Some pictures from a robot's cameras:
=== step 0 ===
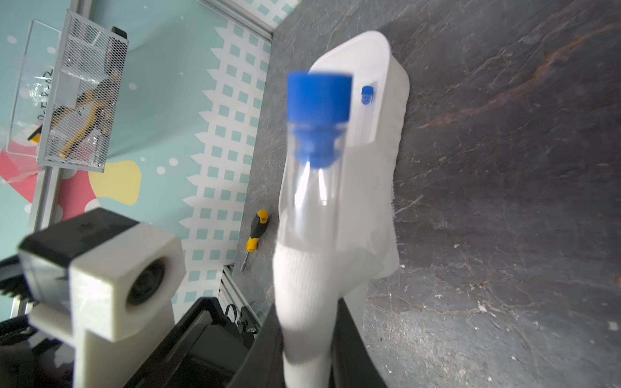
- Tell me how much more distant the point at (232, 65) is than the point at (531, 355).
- roughly 52.1 cm
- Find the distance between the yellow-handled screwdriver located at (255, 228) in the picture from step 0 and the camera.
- roughly 50.0 cm
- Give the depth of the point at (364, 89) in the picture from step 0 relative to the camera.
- roughly 30.3 cm
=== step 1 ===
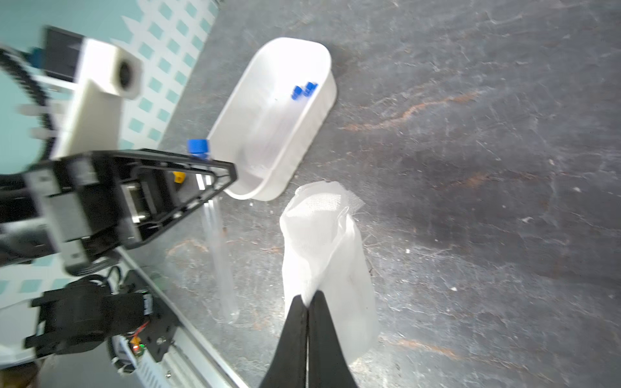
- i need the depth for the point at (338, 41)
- roughly 39.3 cm
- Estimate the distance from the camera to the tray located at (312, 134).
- roughly 34.1 cm
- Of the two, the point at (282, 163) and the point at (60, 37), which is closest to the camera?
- the point at (60, 37)
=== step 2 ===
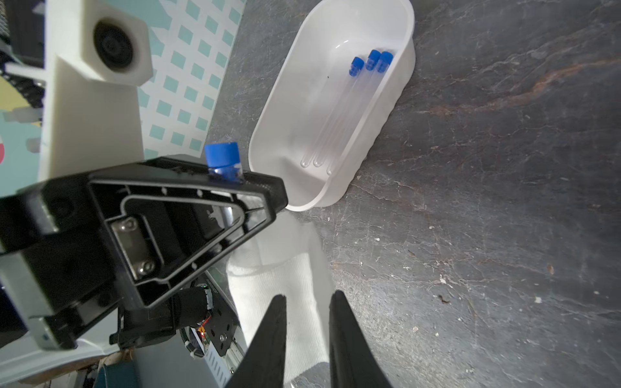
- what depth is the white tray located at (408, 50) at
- roughly 21.8 cm
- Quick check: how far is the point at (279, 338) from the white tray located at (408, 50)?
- roughly 25.5 cm
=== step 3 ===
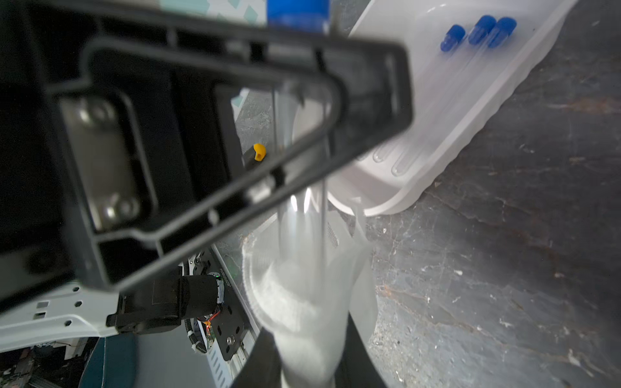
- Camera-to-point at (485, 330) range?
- roughly 17.1 cm
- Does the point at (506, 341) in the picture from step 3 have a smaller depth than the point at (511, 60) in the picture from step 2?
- yes
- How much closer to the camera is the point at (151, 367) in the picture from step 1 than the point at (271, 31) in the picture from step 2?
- 7.9 cm
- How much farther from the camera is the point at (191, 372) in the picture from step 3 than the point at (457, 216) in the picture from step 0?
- 19.4 cm
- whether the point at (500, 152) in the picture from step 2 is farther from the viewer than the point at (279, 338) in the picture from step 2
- yes
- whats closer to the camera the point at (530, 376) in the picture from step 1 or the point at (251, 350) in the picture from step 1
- the point at (530, 376) in the picture from step 1
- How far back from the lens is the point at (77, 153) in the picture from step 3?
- roughly 4.8 cm
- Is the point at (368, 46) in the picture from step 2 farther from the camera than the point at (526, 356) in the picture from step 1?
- yes
